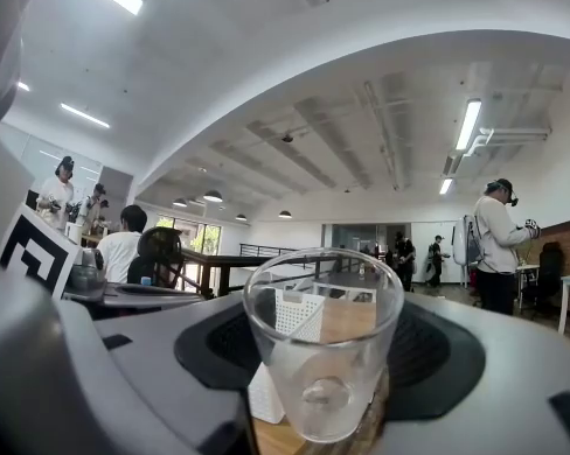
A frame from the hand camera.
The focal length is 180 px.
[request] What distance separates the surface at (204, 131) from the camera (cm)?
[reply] 163
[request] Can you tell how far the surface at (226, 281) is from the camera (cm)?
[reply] 131
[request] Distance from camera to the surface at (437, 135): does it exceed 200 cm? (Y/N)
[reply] Y
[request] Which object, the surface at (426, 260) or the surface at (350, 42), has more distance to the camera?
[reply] surface at (426, 260)
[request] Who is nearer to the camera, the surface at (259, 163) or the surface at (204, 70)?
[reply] surface at (204, 70)
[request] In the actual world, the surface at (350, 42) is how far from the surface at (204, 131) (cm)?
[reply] 153
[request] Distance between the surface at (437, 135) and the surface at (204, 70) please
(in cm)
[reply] 443
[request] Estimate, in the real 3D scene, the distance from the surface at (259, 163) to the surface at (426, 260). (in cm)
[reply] 608
